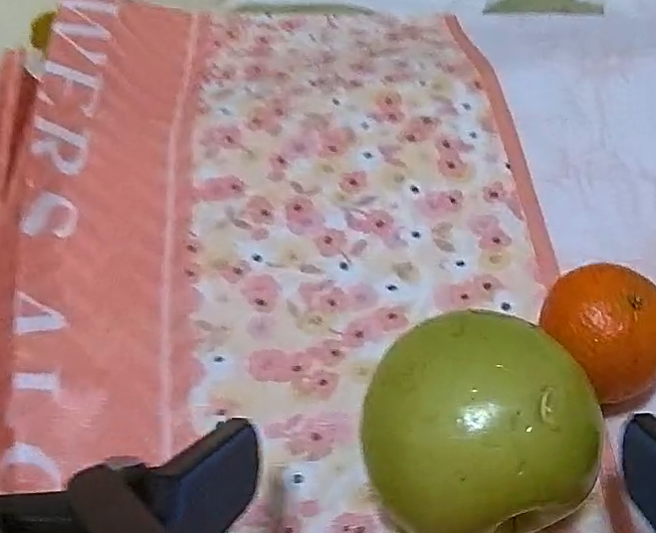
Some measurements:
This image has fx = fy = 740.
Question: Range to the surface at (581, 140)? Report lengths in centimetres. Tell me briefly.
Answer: Approximately 24 cm.

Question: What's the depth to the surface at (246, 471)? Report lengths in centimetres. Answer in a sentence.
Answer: I'd say 14 cm.

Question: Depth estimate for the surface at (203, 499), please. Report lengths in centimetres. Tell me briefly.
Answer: 12 cm from the camera.

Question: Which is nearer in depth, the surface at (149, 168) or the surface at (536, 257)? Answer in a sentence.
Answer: The surface at (536, 257) is nearer.

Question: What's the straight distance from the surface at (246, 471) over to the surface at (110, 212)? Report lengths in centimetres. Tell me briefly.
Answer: About 13 cm.

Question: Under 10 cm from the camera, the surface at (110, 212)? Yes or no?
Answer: No

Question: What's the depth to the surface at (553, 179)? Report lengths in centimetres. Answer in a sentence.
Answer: That's 23 cm.

